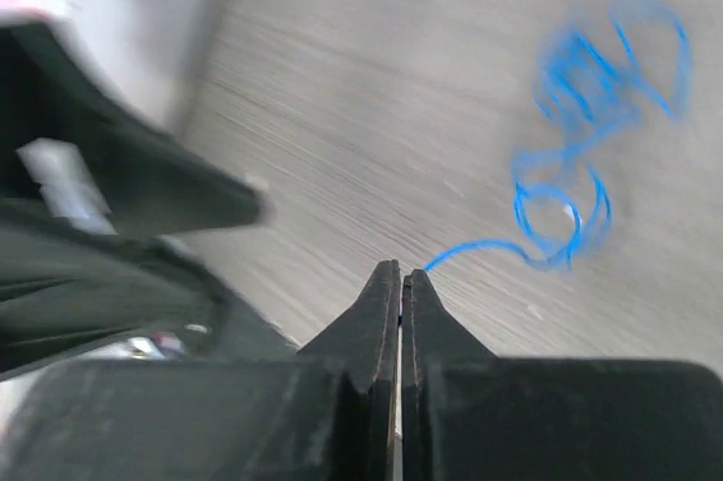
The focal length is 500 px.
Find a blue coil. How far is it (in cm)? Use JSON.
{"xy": [585, 91], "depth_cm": 30.1}
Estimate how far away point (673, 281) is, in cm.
26.8
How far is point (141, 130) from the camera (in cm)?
21.4
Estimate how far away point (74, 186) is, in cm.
21.6
